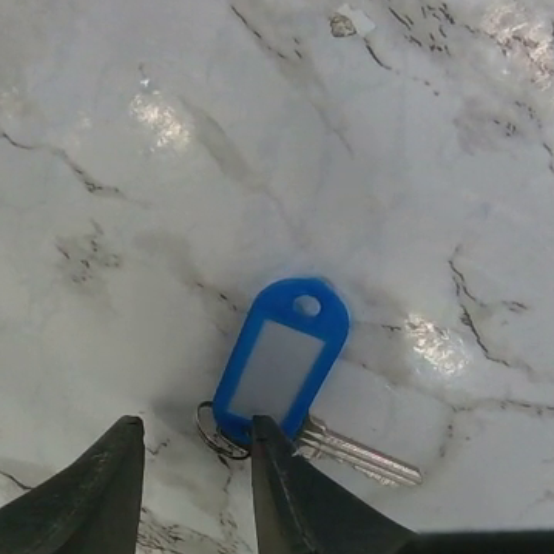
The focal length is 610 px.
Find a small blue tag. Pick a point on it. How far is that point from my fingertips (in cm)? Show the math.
Where the fingertips would meet: at (195, 429), depth ≈ 14.9 cm
Small blue tag: at (297, 326), depth ≈ 13.8 cm
Ahead = object depth − fingertip depth = 13.8 − 14.9 = -1.1 cm
Right of the fingertips ≈ 2.3 cm
Down from the fingertips ≈ -2.5 cm
Distance = √(ahead² + right² + down²) = √((-1.1)² + 2.3² + (-2.5)²) = 3.6 cm
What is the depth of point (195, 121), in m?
0.123
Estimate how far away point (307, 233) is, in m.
0.130
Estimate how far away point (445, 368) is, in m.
0.138
